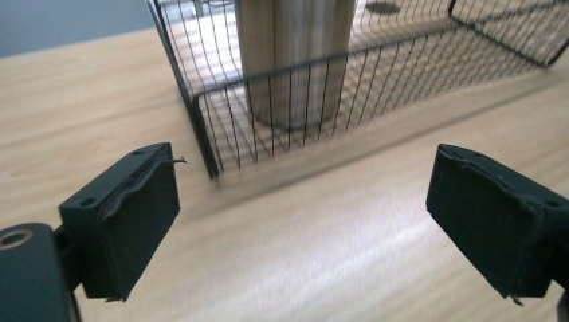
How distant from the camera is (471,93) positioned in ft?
0.93

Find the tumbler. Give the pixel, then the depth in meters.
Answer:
(295, 54), 0.201 meters

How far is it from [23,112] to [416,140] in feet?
1.19

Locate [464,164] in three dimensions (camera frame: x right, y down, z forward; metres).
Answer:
(0.044, 0.001, 0.070)

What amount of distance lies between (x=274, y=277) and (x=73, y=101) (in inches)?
10.45

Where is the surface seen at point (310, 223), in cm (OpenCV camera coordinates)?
(1.8, 4.2, 19.6)

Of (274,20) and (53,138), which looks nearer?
(274,20)

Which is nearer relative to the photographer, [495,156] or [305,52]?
[305,52]

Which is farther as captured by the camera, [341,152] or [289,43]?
[341,152]

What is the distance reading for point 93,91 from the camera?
295mm

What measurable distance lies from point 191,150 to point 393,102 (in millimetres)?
190

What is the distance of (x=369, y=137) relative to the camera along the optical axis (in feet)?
0.81

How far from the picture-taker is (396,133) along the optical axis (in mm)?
250

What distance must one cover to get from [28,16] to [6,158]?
1577 millimetres

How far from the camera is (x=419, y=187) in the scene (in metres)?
0.21

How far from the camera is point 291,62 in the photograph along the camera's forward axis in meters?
0.20

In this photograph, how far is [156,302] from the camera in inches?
6.52

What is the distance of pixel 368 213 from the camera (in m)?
0.20
